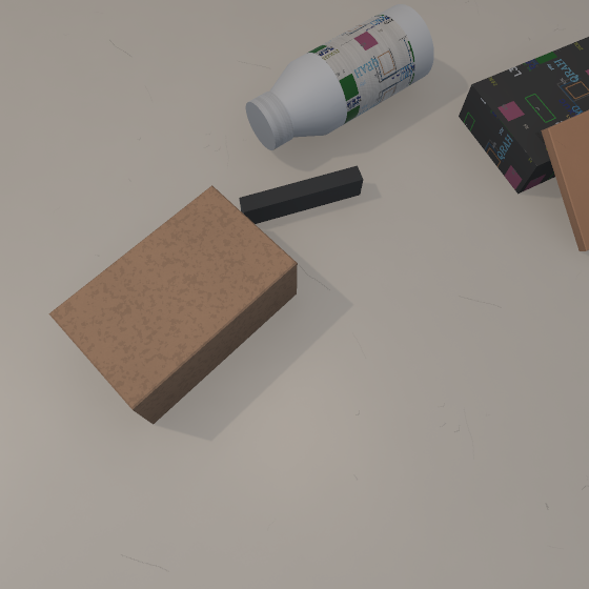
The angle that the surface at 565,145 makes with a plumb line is 59 degrees.
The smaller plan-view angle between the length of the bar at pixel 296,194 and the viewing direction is 71 degrees.
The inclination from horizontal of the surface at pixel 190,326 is 0 degrees.
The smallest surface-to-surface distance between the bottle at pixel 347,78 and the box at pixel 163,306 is 50mm.
